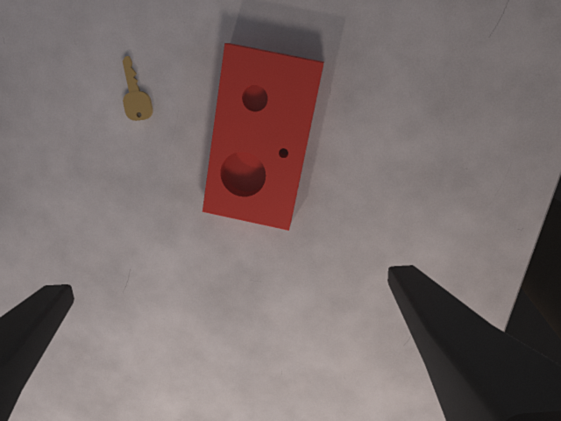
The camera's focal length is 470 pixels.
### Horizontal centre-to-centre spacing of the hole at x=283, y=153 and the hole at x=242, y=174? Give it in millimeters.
34

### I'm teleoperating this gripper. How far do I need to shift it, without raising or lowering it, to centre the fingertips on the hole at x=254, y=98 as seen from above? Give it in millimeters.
39

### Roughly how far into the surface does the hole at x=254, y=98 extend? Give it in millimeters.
9

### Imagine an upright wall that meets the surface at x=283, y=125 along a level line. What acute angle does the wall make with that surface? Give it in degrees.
90

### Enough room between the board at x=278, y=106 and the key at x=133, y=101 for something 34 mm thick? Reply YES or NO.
YES

